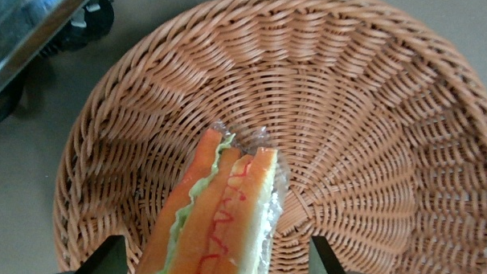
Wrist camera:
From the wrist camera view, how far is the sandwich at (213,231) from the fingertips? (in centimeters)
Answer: 2.7
